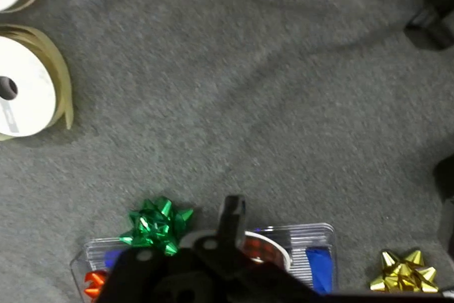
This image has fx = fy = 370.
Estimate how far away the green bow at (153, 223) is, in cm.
33.9
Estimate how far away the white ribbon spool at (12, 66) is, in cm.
30.1
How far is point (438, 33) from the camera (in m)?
0.212
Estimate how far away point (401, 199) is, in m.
0.346
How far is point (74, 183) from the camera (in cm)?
35.6
